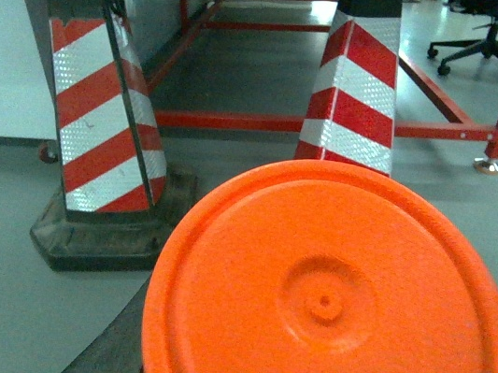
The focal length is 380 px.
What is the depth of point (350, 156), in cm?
81.0
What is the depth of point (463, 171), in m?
1.216
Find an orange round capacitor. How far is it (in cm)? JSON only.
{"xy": [326, 284], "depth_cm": 7.3}
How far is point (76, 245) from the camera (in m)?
0.804
